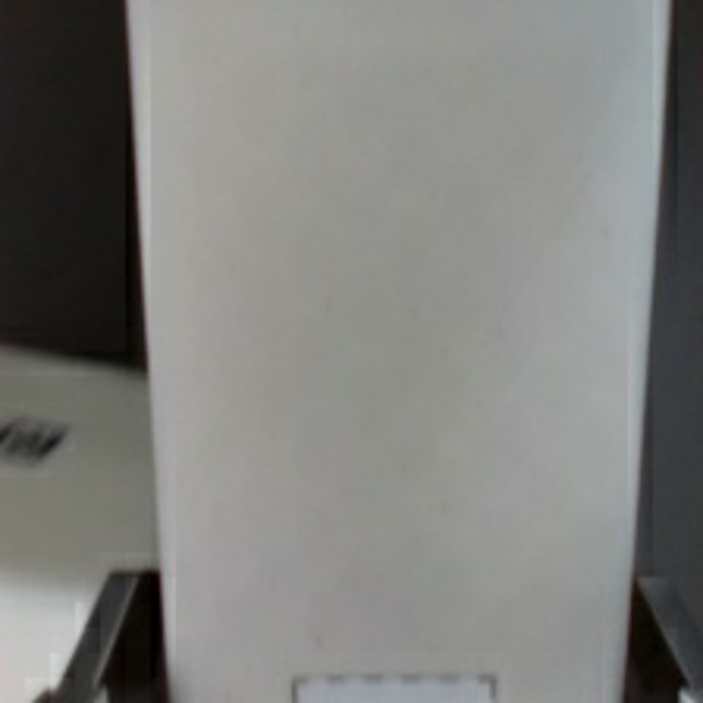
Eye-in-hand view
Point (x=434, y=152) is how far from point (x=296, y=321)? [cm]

I'd say 2.1 centimetres.

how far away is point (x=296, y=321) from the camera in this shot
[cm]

6.4 centimetres.

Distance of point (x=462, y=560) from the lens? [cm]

It's about 6.9 centimetres away.

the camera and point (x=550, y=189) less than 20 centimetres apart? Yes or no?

yes

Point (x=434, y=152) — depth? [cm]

6.2 centimetres or so.

